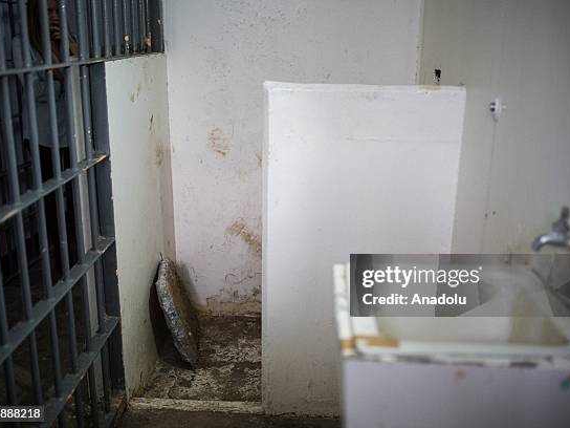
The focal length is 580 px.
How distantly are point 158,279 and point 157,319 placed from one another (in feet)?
0.79

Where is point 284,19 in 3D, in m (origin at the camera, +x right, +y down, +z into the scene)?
(0.00, -0.96, 2.86)

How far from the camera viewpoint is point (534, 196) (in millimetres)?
1275

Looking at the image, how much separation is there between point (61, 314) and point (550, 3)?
271 centimetres

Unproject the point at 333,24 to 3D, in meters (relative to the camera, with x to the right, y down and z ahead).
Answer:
(0.24, -0.93, 2.84)

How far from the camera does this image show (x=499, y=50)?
4.82 feet

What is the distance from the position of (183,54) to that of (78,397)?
174cm

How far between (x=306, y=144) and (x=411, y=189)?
392 millimetres

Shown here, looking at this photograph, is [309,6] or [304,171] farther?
[309,6]

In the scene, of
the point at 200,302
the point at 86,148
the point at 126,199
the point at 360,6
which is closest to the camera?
the point at 86,148

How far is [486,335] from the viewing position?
1211 millimetres

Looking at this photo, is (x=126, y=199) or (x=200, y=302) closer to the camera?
(x=126, y=199)

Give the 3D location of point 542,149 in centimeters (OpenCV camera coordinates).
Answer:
(56, -14, 125)

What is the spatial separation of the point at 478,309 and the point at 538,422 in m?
0.41

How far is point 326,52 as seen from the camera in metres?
2.89

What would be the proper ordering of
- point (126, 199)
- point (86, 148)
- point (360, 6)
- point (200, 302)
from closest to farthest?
point (86, 148) → point (126, 199) → point (360, 6) → point (200, 302)

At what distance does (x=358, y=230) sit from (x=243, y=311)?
1459 mm

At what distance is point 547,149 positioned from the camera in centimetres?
123

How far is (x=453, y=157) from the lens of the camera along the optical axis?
1937mm

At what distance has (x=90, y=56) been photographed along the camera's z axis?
218 cm

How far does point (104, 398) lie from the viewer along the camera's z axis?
2.19m

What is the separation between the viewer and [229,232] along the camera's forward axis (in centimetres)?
320

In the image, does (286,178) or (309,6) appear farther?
(309,6)
